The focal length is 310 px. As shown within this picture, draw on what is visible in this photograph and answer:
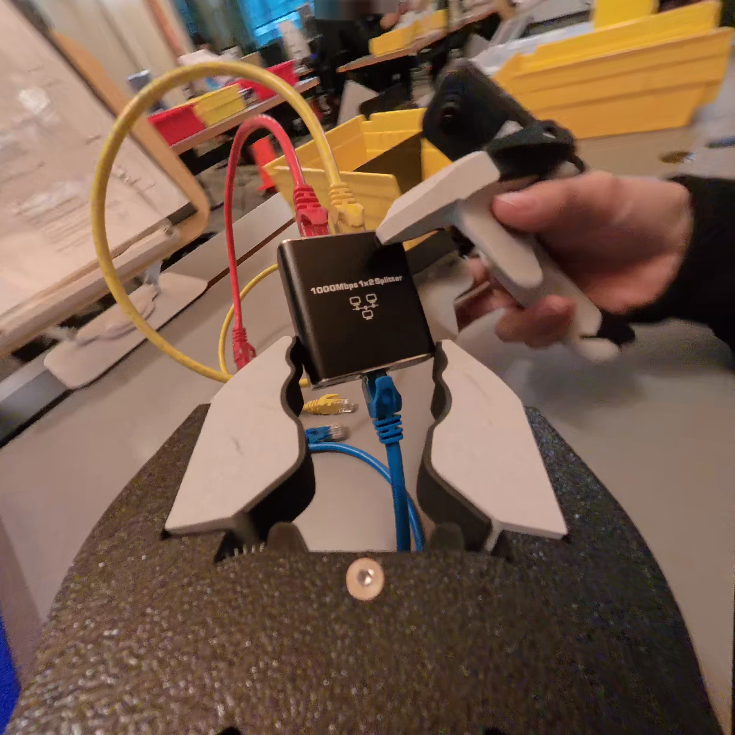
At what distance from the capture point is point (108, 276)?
16.1cm

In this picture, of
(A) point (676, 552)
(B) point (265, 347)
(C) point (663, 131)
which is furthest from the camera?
(C) point (663, 131)

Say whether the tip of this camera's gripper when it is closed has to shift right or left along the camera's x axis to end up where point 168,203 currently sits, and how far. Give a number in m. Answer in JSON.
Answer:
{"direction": "left", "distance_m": 0.246}

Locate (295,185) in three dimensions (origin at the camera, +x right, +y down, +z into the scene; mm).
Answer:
(-33, -83, 141)

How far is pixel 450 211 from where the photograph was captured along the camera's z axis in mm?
123

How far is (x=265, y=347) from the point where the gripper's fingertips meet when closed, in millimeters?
235

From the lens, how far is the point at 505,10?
77.5cm

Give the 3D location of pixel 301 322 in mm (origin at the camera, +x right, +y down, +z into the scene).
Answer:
(-25, -17, 116)

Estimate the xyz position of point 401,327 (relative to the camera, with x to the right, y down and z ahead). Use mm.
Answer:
(13, -16, 123)

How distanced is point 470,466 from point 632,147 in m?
0.61

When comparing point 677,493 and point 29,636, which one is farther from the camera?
point 29,636

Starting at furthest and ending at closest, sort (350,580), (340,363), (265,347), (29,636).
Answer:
(265,347) > (29,636) > (340,363) > (350,580)

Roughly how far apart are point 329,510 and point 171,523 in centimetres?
16.6

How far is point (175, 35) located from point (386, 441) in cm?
766.8

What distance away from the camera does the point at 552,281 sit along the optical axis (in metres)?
0.16

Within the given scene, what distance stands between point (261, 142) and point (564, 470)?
3775 mm

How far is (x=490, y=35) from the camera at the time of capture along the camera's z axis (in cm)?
340.9

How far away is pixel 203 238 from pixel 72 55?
2.28m

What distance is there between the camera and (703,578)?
5.72 inches

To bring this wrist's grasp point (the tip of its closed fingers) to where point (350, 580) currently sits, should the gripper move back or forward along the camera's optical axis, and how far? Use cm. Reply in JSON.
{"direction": "back", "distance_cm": 9.3}

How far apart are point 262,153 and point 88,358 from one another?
337.4 cm

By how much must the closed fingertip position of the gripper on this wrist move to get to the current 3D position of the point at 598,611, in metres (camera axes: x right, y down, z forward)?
(0.037, 0.049, -0.094)

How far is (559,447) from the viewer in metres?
0.08

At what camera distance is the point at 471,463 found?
0.07 metres

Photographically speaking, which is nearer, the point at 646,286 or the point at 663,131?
the point at 646,286

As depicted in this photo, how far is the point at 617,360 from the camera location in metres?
0.23
